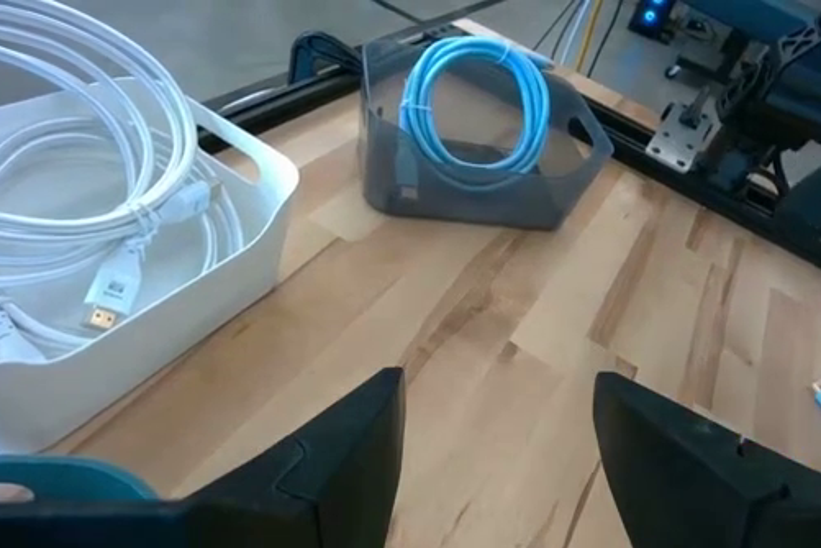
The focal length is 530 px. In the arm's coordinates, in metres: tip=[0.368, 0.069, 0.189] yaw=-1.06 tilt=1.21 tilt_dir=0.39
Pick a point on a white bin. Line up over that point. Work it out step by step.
White bin: at (71, 246)
Where the gripper would land: below the image
Error right in the image ≈ -0.173 m
Error up in the image ≈ 0.145 m
Image right, in the arm's axes = (cos(yaw), sin(yaw)) = (cos(-1.06), sin(-1.06)) = (0.489, -0.872)
Image up, in the arm's axes = (-sin(yaw), cos(yaw)) = (0.872, 0.489)
Move = error right × image right + error up × image up = -0.173 × (0.489, -0.872) + 0.145 × (0.872, 0.489) = (0.042, 0.222) m
Goal = tip + move = (0.368, 0.069) + (0.042, 0.222) = (0.410, 0.291) m
Distance to move = √(0.042² + 0.222²) = 0.226 m
Lined up before moving (within 0.02 m)? 0.226 ≥ 0.02, so no
